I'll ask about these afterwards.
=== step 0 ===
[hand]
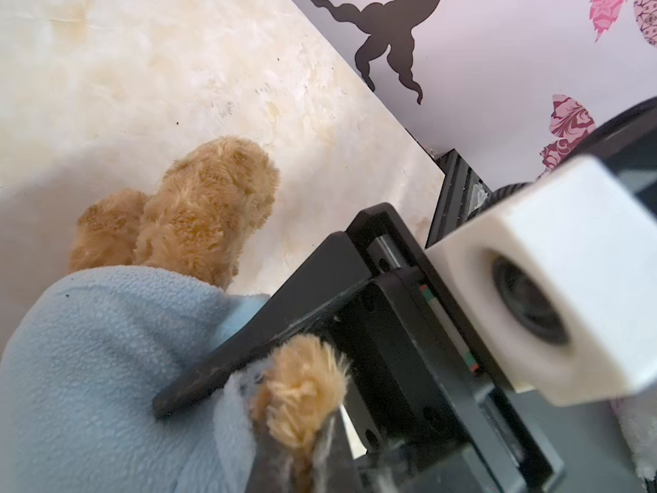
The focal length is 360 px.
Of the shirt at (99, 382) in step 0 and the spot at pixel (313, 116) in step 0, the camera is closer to the shirt at (99, 382) in step 0.
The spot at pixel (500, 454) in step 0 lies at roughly 116 millimetres from the camera.
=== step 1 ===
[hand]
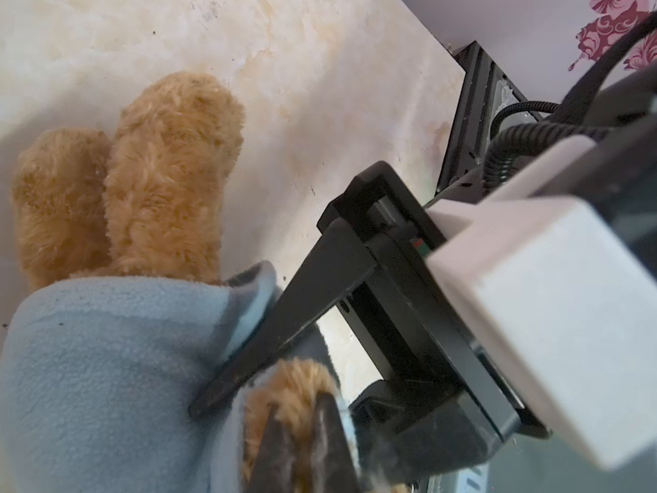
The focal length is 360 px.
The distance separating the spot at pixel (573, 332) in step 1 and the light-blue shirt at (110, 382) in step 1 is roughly 124 millimetres.
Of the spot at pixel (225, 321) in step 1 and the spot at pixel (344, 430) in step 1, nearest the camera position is the spot at pixel (344, 430) in step 1.
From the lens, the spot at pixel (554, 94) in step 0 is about 555 millimetres away.
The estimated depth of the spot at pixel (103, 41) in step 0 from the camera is 304 millimetres.
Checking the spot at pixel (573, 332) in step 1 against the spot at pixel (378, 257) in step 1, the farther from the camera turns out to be the spot at pixel (378, 257) in step 1.
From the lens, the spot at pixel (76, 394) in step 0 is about 111 millimetres away.
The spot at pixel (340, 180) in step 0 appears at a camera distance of 445 millimetres.
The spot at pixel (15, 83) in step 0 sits 247 millimetres from the camera.
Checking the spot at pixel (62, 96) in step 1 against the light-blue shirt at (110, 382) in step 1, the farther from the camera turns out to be the spot at pixel (62, 96) in step 1.
